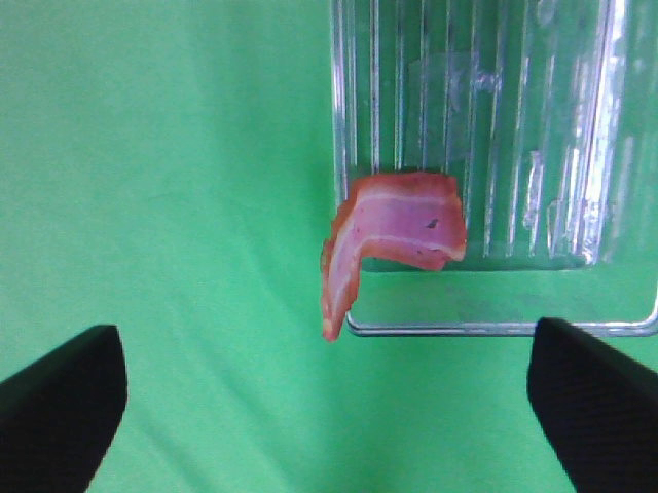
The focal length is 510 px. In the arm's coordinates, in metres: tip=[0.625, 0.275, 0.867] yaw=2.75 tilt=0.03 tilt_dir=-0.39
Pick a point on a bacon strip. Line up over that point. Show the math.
Bacon strip: pixel (401, 218)
Going straight down, the gripper lands at: (329, 278)
Offset right in the picture ≈ 0.034 m
Offset up in the picture ≈ -0.011 m (measured parallel to the ground, though from here the point appears above the landing spot)
Picture right, in the arm's axes = (cos(yaw), sin(yaw)) = (cos(2.75), sin(2.75)) = (-0.924, 0.382)
Picture up, in the arm's axes = (-sin(yaw), cos(yaw)) = (-0.382, -0.924)
Move = offset right × picture right + offset up × picture up = 0.034 × (-0.924, 0.382) + (-0.011) × (-0.382, -0.924) = (-0.027, 0.023) m
Target = tip + move = (0.625, 0.275) + (-0.027, 0.023) = (0.598, 0.298) m
Distance to move = √((-0.027)² + 0.023²) = 0.035 m
Lined up to begin with (within 0.02 m)? 0.035 ≥ 0.02, so no
